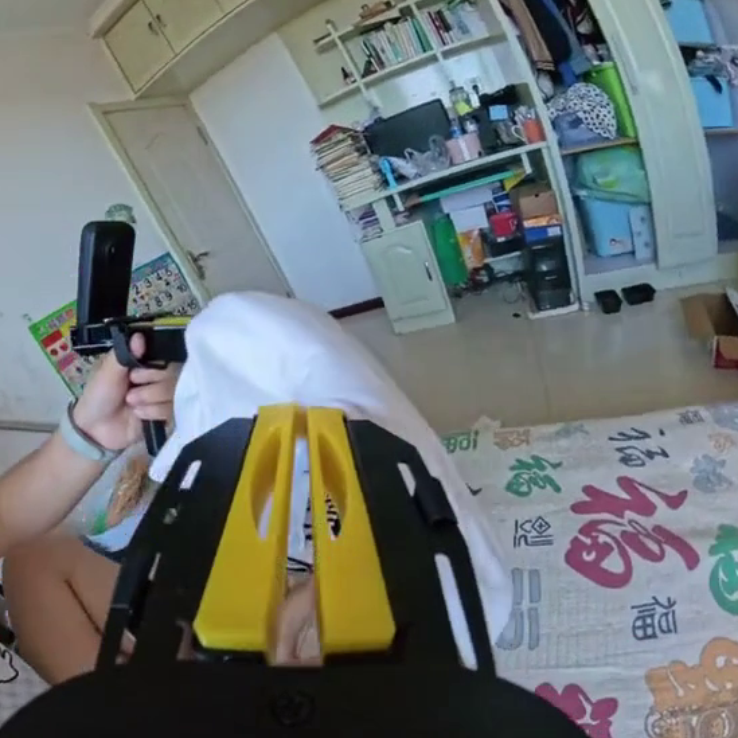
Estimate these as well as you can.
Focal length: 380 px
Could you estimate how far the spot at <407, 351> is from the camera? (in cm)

Approx. 225 cm.

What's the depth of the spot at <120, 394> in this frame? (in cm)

Approx. 27 cm.

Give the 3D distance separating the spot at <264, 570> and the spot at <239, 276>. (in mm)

Approx. 2703 mm.

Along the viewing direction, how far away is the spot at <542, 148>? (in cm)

Approx. 166 cm.

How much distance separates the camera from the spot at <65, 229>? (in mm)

Approx. 1396 mm.

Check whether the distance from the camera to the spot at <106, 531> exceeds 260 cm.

No.

